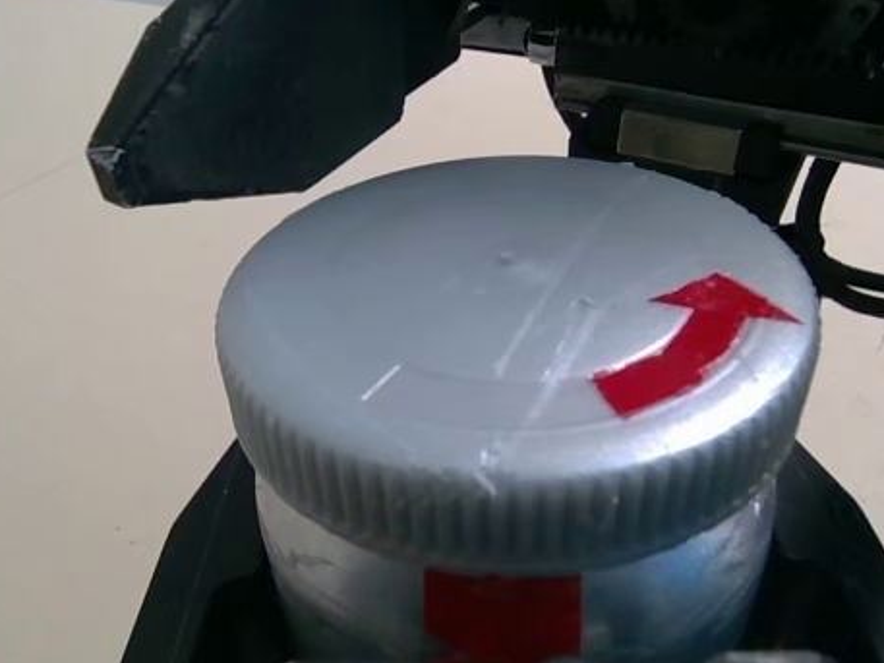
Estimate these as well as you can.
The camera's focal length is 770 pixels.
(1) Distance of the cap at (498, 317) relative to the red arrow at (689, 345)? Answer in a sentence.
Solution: Between the red arrow at (689, 345) and the cap at (498, 317), the distance is 0.7 inches.
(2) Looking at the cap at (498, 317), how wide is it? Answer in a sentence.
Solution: The real-world width of the cap at (498, 317) is close to 2.2 inches.
